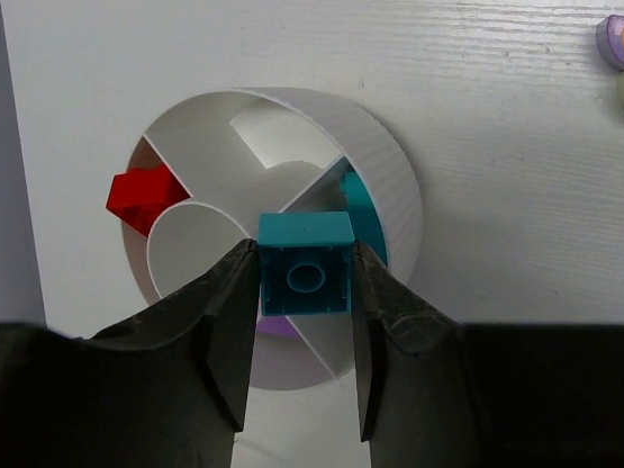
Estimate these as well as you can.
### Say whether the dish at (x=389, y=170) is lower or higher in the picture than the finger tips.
higher

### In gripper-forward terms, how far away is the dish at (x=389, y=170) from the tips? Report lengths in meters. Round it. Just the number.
0.06

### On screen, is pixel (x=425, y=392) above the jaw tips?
no

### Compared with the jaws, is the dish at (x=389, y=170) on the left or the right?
right

